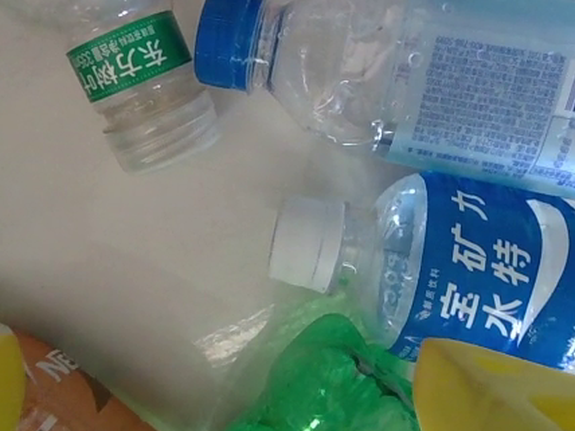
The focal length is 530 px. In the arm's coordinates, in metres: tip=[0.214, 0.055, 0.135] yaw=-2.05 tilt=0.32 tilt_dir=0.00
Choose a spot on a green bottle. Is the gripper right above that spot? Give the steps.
Green bottle: at (323, 423)
Going straight down, the gripper lands at: (265, 203)
Error right in the picture ≈ 0.023 m
Error up in the picture ≈ -0.064 m
Picture right, in the arm's axes = (cos(yaw), sin(yaw)) = (cos(-2.05), sin(-2.05)) = (-0.461, -0.887)
Picture up, in the arm's axes = (-sin(yaw), cos(yaw)) = (0.887, -0.461)
Move = error right * picture right + error up * picture up = 0.023 * (-0.461, -0.887) + (-0.064) * (0.887, -0.461) = (-0.067, 0.009) m
New position = tip + move = (0.214, 0.055) + (-0.067, 0.009) = (0.147, 0.064) m
Distance to move = sqrt((-0.067)^2 + 0.009^2) = 0.068 m
Lined up (within 0.02 m)? 0.068 >= 0.02, so no
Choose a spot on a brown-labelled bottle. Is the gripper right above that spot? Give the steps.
Brown-labelled bottle: at (67, 423)
Going straight down, the gripper lands at: (265, 203)
Error right in the picture ≈ -0.069 m
Error up in the picture ≈ -0.075 m
Picture right, in the arm's axes = (cos(yaw), sin(yaw)) = (cos(-2.05), sin(-2.05)) = (-0.461, -0.887)
Picture up, in the arm's axes = (-sin(yaw), cos(yaw)) = (0.887, -0.461)
Move = error right * picture right + error up * picture up = -0.069 * (-0.461, -0.887) + (-0.075) * (0.887, -0.461) = (-0.035, 0.096) m
New position = tip + move = (0.214, 0.055) + (-0.035, 0.096) = (0.179, 0.151) m
Distance to move = sqrt((-0.035)^2 + 0.096^2) = 0.102 m
Lined up (within 0.02 m)? 0.102 >= 0.02, so no
